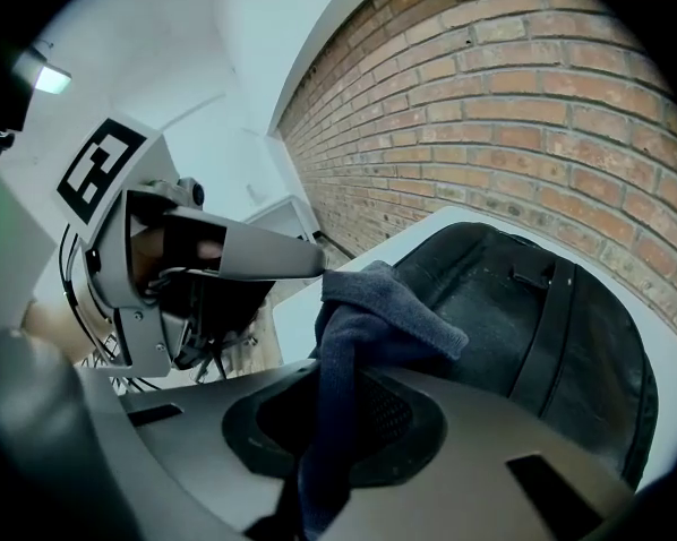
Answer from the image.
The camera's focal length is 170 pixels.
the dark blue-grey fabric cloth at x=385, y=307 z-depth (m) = 0.104
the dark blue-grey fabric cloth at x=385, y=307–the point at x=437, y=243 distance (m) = 0.112
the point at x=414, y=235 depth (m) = 0.409
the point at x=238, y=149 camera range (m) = 1.519
